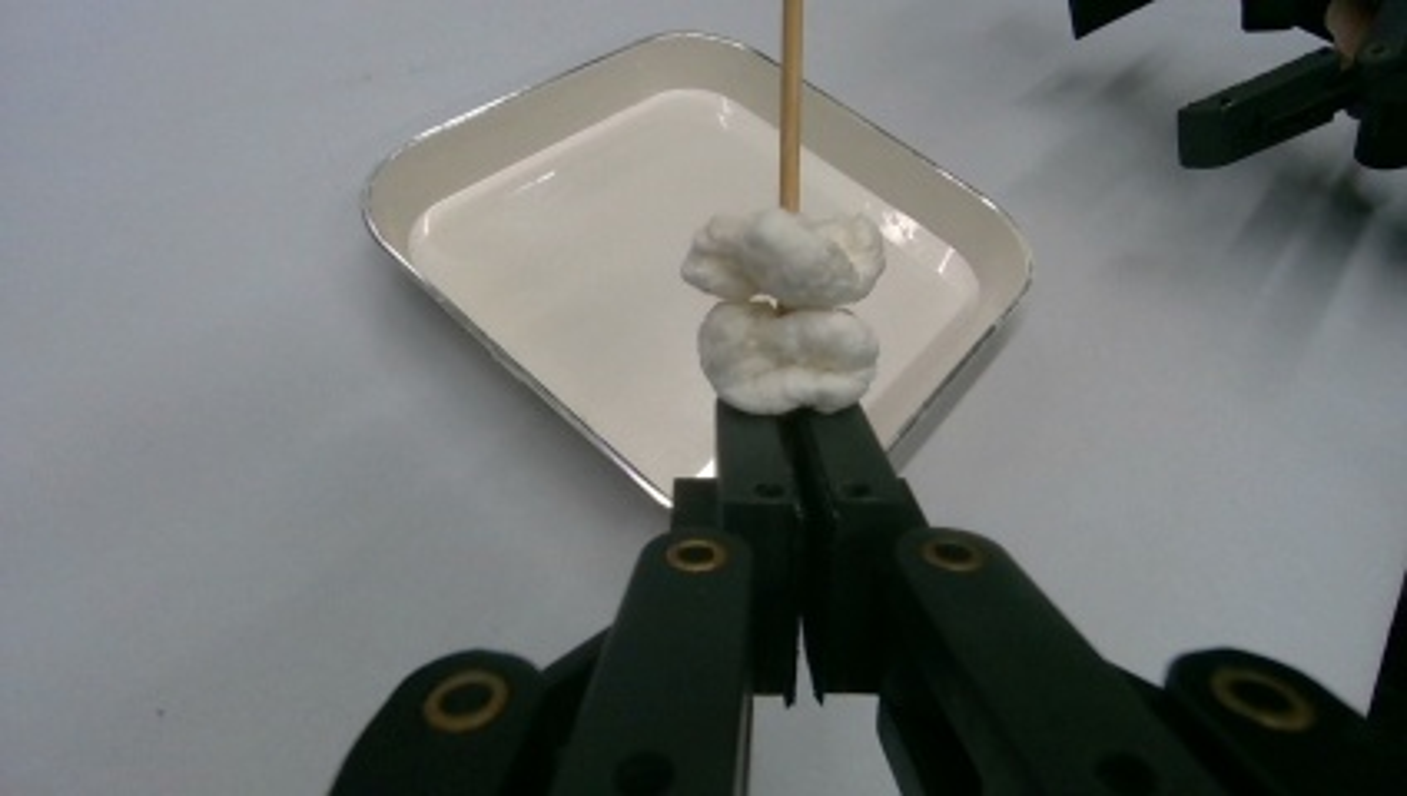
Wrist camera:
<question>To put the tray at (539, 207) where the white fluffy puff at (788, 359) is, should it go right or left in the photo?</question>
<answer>right</answer>
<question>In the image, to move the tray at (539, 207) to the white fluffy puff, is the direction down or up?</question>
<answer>down</answer>
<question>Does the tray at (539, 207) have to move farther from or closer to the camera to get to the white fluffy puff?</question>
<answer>closer</answer>
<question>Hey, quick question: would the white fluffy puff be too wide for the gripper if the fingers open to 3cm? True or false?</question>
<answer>false</answer>
